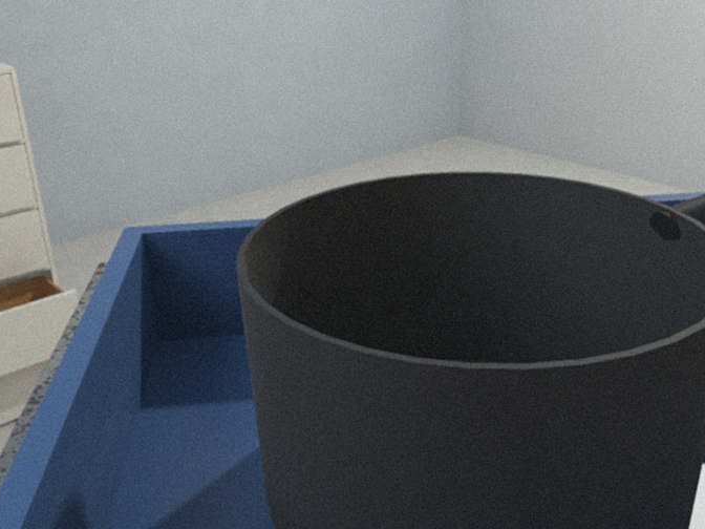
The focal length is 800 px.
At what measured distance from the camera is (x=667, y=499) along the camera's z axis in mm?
285

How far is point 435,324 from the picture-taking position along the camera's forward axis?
0.451 meters

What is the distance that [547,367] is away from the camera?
23.8 centimetres

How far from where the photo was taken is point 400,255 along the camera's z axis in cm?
43.1

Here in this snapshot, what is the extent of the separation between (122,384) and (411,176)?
0.585ft

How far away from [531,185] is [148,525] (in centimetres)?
24.5

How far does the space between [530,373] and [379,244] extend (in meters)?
0.194

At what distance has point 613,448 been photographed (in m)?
0.257

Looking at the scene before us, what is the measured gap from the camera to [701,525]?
33.4cm

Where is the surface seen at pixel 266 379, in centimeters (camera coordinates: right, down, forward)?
(-3.2, 4.3, 29.8)

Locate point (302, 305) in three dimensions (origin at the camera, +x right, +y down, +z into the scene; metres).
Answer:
(-0.025, 0.021, 0.400)

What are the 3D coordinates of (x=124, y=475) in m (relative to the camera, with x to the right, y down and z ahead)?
(-0.108, 0.100, 0.382)

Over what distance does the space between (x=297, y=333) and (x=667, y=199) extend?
1.055 feet

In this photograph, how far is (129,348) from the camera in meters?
0.418

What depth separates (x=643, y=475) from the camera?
0.270 meters

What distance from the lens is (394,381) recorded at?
250mm
